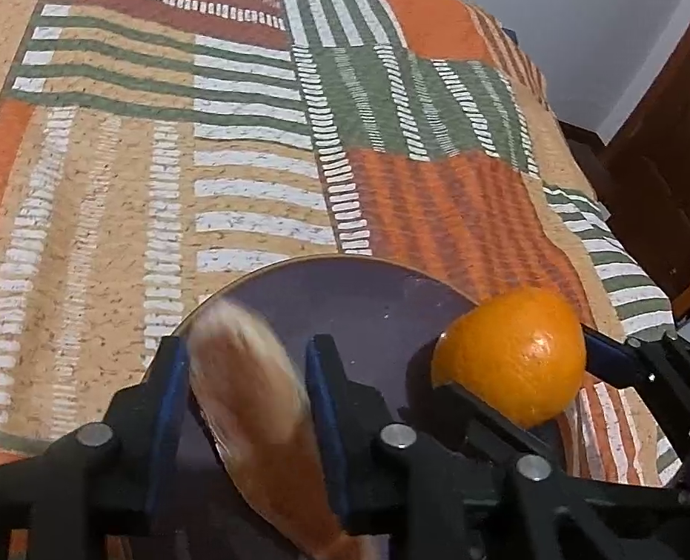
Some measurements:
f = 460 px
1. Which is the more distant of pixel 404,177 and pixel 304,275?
Depth comparison of pixel 404,177 and pixel 304,275: the farther is pixel 404,177.
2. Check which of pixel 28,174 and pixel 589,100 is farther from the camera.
In this photo, of pixel 28,174 and pixel 589,100, the more distant one is pixel 589,100.
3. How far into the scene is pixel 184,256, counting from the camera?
From where the picture was taken, pixel 184,256 is about 19.8 cm away.
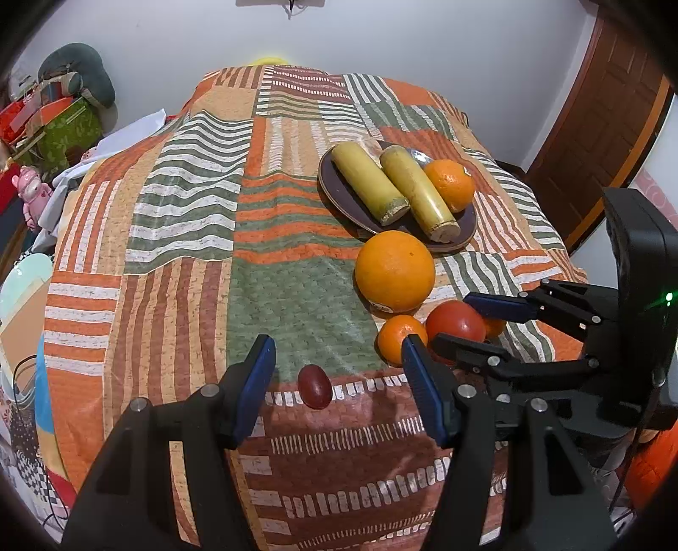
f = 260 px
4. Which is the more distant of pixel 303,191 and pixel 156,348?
Depth comparison of pixel 303,191 and pixel 156,348: the farther is pixel 303,191.
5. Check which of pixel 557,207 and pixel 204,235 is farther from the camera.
In this photo, of pixel 557,207 and pixel 204,235, the more distant one is pixel 557,207.
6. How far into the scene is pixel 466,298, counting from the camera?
From where the picture was taken, pixel 466,298 is about 18.2 cm away.
